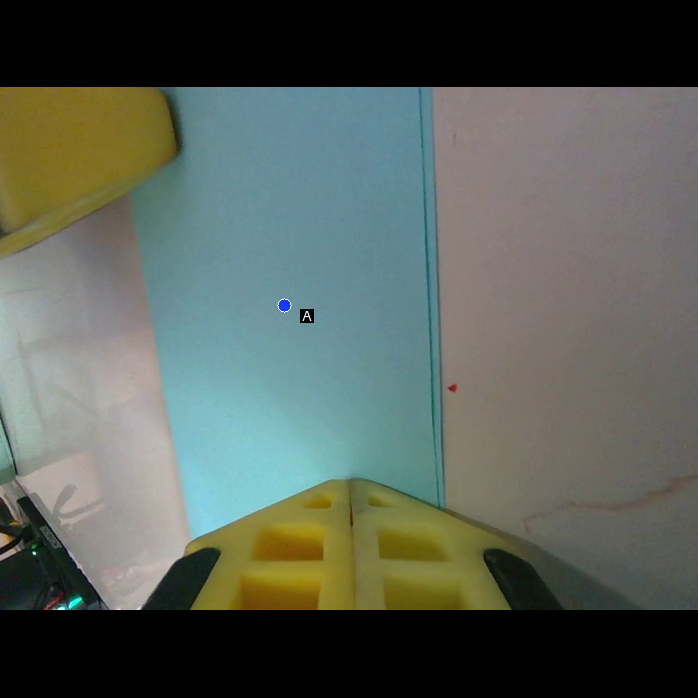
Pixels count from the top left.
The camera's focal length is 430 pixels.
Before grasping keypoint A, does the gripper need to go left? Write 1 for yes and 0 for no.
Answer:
1
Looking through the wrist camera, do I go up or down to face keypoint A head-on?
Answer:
Move the hand up.
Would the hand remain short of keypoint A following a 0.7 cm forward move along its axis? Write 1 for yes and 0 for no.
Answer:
1
